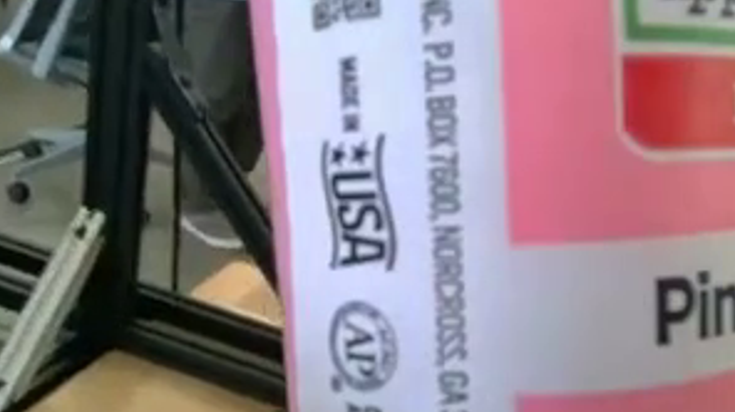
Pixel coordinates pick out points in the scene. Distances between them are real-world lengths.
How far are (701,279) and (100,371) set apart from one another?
61.0cm

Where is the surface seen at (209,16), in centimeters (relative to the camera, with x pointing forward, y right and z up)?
(217.0, -40.2, 49.0)

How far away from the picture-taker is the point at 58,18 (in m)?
2.596

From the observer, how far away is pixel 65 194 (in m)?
2.804

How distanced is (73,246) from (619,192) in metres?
0.586

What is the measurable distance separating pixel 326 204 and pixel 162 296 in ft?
2.115

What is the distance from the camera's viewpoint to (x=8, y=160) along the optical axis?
9.820 ft

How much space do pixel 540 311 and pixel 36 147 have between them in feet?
10.841

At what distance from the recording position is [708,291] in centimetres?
5.3

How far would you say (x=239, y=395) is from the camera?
604mm

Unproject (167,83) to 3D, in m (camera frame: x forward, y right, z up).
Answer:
(0.557, -0.131, 0.081)

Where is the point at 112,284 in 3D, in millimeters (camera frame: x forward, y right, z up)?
(621, -189, -60)

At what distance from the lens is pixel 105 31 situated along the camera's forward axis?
0.557 metres

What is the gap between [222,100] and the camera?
2.286 metres

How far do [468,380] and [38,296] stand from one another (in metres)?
0.577

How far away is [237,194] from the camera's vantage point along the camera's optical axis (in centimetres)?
56.3

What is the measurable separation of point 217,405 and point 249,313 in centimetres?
10.7

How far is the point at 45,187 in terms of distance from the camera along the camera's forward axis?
284.1 centimetres
